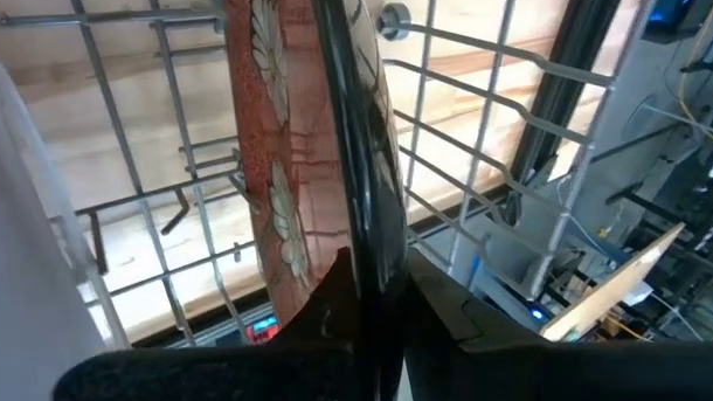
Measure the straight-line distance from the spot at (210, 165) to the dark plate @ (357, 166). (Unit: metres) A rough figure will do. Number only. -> 0.21
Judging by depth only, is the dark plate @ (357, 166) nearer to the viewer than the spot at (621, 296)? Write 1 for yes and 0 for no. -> 1
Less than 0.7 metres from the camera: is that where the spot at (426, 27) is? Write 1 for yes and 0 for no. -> 1
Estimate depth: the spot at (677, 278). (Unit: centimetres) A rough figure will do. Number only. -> 344
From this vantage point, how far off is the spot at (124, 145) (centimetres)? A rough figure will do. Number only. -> 22
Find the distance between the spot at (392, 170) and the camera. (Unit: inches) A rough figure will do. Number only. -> 3
